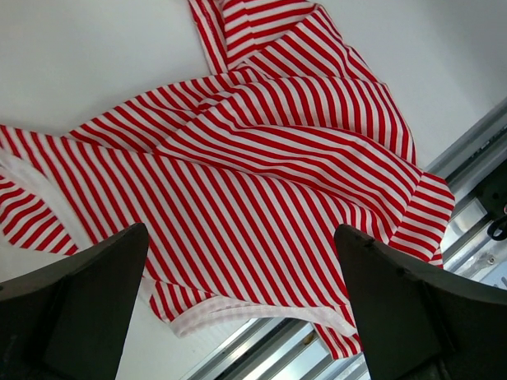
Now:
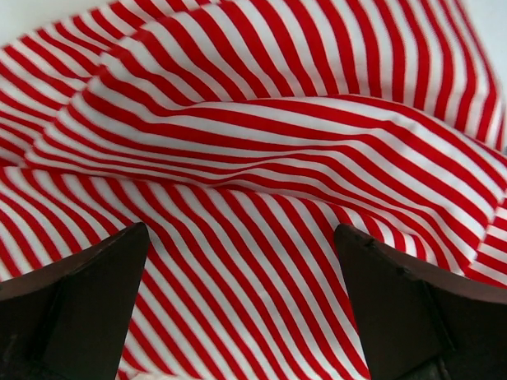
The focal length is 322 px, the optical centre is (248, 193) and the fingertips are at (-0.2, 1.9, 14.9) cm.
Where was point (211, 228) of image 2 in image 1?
[255, 199]
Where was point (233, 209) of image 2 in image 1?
[270, 189]
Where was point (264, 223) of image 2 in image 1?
[287, 198]
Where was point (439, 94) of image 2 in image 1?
[379, 131]
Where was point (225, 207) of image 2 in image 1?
[266, 188]
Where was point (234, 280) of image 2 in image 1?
[267, 232]
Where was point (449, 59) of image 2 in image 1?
[382, 114]
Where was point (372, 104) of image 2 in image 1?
[345, 132]
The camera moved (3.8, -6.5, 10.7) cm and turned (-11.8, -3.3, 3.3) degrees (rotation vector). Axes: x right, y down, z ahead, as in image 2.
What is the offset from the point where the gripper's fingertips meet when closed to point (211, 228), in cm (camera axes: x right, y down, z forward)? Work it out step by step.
Match in image 1: (255, 199)
Lens distortion: small
Without the rotation = (255, 199) rotated by (11.8, 3.3, -3.3) degrees = (272, 131)
Parallax in y = 131 − 228 = -97 px
Pixels from centre = 131 − 193 = -62 px
Depth = (focal length × move down − pixels from centre × move ahead) / parallax = (322 × (-6.5) − (-62) × 10.7) / (-97) = (-2093 − (-663.4)) / (-97) = -1429.6 / (-97) = 14.7 cm
Right of the camera = (x − centre x) × depth / focal length = (211 − 248) × 14.7 / 322 = -1.7 cm
Down from the camera = (y − centre y) × depth / focal length = (228 − 193) × 14.7 / 322 = 1.6 cm
Offset = (right, down, depth) − fingertips = (-1.7, 1.6, 14.7) − (-0.2, 1.9, 14.9) = (-1.5, -0.3, -0.2) cm
Between the fingers? yes
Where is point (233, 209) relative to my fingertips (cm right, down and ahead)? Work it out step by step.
Match in image 1: (270, 189)
Lens distortion: small
Without the rotation = (270, 189) rotated by (11.8, 3.3, -3.3) degrees = (287, 119)
Parallax in y = 119 − 209 = -90 px
Pixels from centre = 119 − 193 = -74 px
Depth = (focal length × move down − pixels from centre × move ahead) / parallax = (322 × (-6.5) − (-74) × 10.7) / (-90) = (-2093 − (-791.8)) / (-90) = -1301.2 / (-90) = 14.5 cm
Right of the camera = (x − centre x) × depth / focal length = (233 − 248) × 14.5 / 322 = -0.7 cm
Down from the camera = (y − centre y) × depth / focal length = (209 − 193) × 14.5 / 322 = 0.7 cm
Offset = (right, down, depth) − fingertips = (-0.7, 0.7, 14.5) − (-0.2, 1.9, 14.9) = (-0.5, -1.2, -0.4) cm
Between the fingers? maybe
